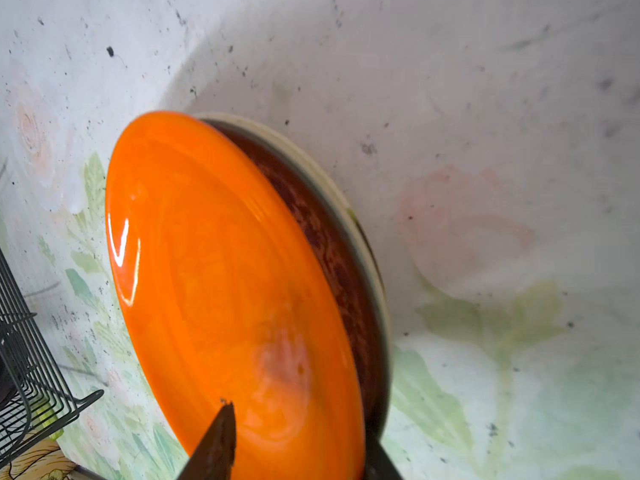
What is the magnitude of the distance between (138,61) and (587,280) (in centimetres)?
19.5

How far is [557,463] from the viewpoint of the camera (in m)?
0.102

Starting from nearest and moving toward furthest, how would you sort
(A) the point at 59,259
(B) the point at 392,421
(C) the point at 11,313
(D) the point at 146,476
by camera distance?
(B) the point at 392,421, (A) the point at 59,259, (D) the point at 146,476, (C) the point at 11,313

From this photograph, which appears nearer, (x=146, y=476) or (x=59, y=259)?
(x=59, y=259)

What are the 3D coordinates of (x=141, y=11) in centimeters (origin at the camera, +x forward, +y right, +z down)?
(12.9, -8.3, -9.8)

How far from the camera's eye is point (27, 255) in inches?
11.31

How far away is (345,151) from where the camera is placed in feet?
0.346

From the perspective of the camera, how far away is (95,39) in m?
0.147

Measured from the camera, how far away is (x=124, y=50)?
0.458 feet

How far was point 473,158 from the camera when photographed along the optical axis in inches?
3.56

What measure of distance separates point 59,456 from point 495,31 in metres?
0.912

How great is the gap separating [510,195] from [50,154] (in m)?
0.290

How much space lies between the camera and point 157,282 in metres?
0.134

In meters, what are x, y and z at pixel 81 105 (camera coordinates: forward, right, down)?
(0.167, -0.150, -0.079)

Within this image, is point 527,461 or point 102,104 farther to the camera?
point 102,104

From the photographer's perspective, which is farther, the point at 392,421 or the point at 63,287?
the point at 63,287

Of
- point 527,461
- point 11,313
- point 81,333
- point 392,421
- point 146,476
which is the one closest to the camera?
point 527,461

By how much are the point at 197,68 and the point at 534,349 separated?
160 mm

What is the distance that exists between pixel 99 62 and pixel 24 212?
0.707ft

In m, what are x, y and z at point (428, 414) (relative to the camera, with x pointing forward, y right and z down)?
(0.118, 0.043, 0.067)

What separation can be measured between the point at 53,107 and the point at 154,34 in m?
0.120

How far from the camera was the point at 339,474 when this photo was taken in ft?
0.247

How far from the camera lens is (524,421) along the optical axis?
0.338 ft
